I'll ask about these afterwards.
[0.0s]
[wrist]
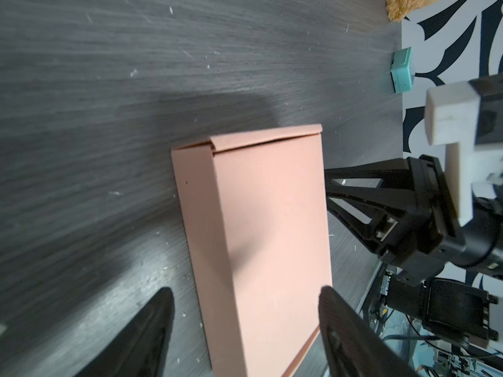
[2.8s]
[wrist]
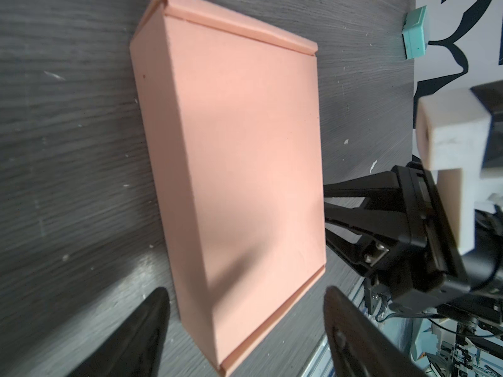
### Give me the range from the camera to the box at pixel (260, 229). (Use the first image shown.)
Around 11.8 centimetres.

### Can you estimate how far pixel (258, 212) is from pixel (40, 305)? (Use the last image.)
I'd say 10.0 centimetres.

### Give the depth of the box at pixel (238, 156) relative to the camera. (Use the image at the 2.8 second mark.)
I'd estimate 9.8 centimetres.

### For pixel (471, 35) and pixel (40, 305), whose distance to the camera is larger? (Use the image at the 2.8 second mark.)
Pixel (471, 35), I'd say.

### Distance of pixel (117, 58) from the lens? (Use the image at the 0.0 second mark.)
Somewhere near 9.7 centimetres.

